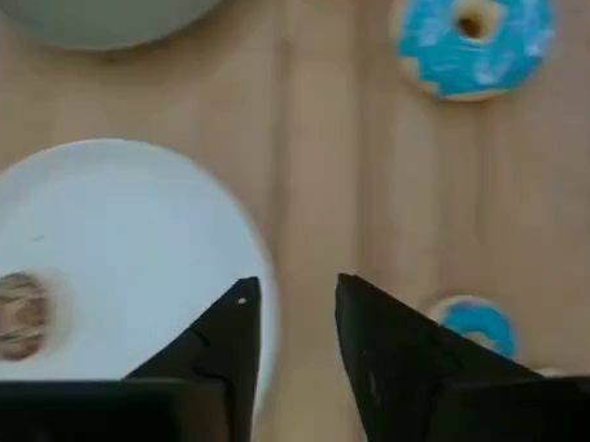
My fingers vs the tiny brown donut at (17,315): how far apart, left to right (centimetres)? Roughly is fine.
left by 14 cm

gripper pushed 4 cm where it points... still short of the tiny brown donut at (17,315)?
yes

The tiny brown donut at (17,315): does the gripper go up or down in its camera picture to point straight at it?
down

